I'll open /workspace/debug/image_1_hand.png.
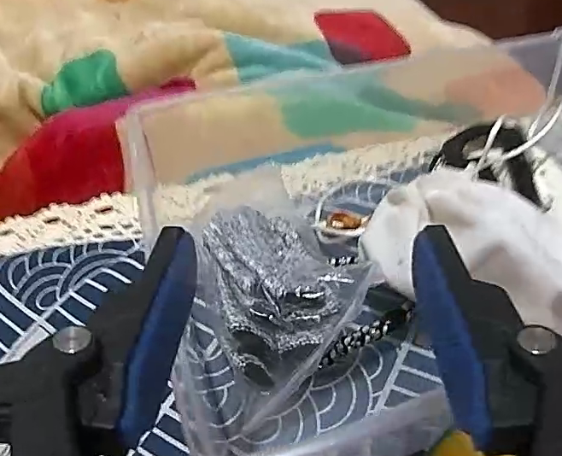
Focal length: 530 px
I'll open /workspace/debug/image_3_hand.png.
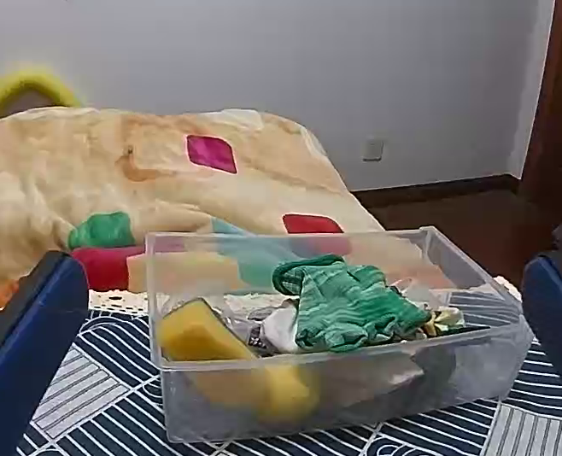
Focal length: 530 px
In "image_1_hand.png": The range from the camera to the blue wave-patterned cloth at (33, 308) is twenty-three centimetres.
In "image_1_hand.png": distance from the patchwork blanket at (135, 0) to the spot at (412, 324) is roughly forty-nine centimetres
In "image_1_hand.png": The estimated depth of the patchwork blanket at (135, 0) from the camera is fifty-four centimetres.
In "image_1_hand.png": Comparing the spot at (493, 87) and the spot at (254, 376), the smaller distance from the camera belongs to the spot at (254, 376).
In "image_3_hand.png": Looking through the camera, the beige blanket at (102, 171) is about seventy-nine centimetres away.
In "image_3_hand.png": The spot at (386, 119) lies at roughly two hundred two centimetres from the camera.
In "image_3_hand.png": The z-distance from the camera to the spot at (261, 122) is one hundred two centimetres.
